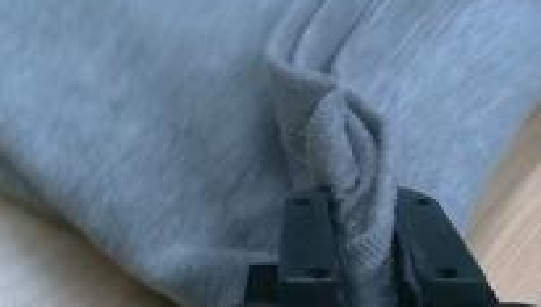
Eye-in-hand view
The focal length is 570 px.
Input: What depth does the camera see pixel (337, 45) at (centimetres)? Format: JSON
Output: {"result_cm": 13.0}
Input: Where along the depth axis is pixel (432, 205), counting from the camera (centimetres)? Format: JSON
Output: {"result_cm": 9.5}
Input: Compute the norm of the vector from pixel (106, 116) to pixel (82, 276). (Unit: centimetres) Format: JSON
Output: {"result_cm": 4.0}
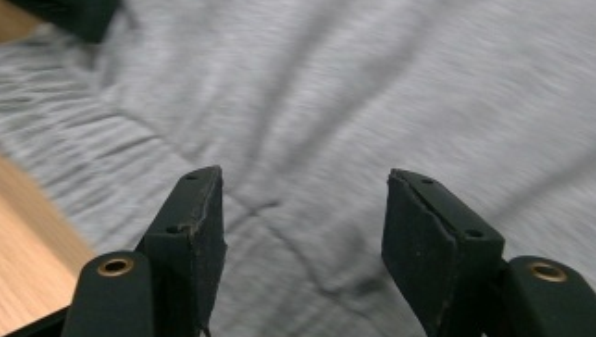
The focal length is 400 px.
Input: What depth does the camera see pixel (422, 295) at (centimetres)? Format: JSON
Output: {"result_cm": 8.5}
Input: Where along the depth axis is pixel (471, 78), counting from the camera (centimetres)? Format: JSON
Output: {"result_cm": 17.9}
Input: Compute the norm of the vector from pixel (422, 295) to pixel (337, 137). (Unit: centimetres) Format: JSON
Output: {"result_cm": 8.8}
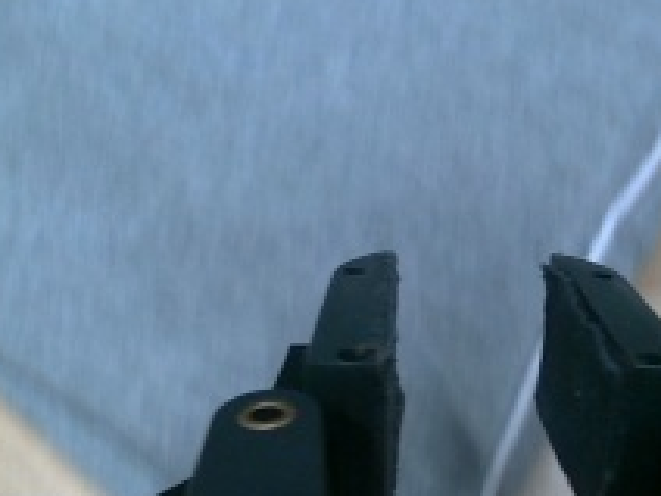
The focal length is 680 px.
Input: What depth does the camera see pixel (176, 332) at (centimetres)? Format: JSON
Output: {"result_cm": 17.4}
Input: Where along the depth axis is pixel (254, 450), counting from the camera (centimetres)? Format: JSON
Output: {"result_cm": 6.6}
Input: Compute the norm of the vector from pixel (431, 163) to pixel (101, 98). (Unit: centimetres) Format: JSON
Output: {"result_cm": 10.2}
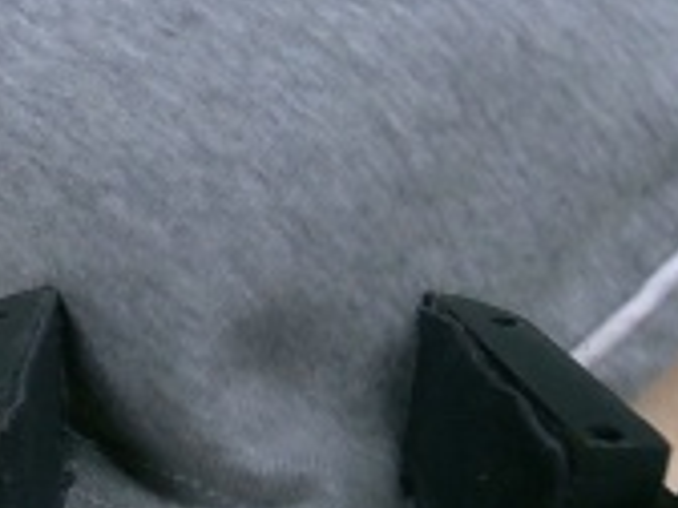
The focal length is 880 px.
Input: What depth does the camera see pixel (179, 465) at (centimetres)? Format: JSON
Output: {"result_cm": 8.9}
Input: Where along the depth axis is pixel (373, 195), counting from the camera (centimetres)? Format: JSON
Output: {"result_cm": 9.8}
Input: Compute the norm of the vector from pixel (494, 251) to pixel (369, 26). (Unit: centimetres) Format: JSON
Output: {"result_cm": 2.8}
